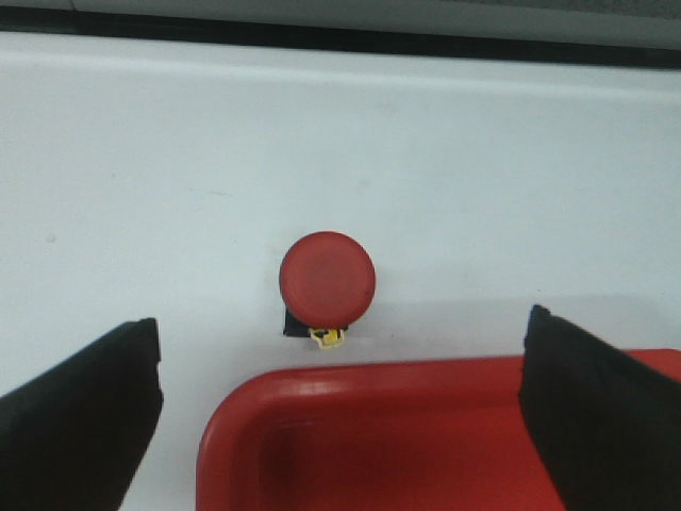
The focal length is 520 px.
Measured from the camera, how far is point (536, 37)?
33.6 cm

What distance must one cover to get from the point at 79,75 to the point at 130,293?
0.423 ft

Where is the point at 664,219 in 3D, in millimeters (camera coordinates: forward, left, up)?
(327, -201, 7)

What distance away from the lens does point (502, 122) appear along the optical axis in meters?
0.331

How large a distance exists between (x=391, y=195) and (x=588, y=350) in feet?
0.740

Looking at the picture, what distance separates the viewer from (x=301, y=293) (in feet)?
0.676

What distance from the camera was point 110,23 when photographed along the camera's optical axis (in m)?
0.306

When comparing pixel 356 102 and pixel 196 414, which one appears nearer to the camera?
pixel 196 414

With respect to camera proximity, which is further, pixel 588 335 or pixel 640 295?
pixel 640 295

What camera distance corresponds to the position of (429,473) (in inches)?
10.30

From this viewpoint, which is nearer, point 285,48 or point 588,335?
point 588,335

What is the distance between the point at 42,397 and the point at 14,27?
0.304 m

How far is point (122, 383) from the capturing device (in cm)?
8.6

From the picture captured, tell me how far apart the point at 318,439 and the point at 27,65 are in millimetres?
256

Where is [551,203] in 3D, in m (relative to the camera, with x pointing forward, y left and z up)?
(0.319, -0.128, 0.017)

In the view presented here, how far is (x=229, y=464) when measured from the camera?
22.1cm

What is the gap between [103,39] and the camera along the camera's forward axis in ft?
0.998

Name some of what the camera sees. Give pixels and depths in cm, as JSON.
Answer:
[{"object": "red tray", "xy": [404, 375], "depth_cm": 24.5}, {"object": "red button", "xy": [327, 279], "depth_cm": 20.9}]
